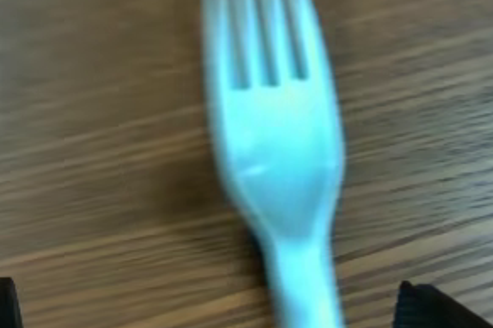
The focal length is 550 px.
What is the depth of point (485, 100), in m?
0.124
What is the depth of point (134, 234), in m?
0.131
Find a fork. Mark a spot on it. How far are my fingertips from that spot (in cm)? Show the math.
Where the fingertips would meet: at (221, 306), depth: about 9.5 cm
Fork: at (273, 114), depth: about 11.6 cm
Forward = object depth - fingertip depth = 11.6 - 9.5 = 2.1 cm
Right of the fingertips: about 1.1 cm
Down from the fingertips: about -3.3 cm
Distance = sqrt(forward^2 + right^2 + down^2) = sqrt(2.1^2 + 1.1^2 + (-3.3)^2) = 4.1 cm
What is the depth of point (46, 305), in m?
0.136
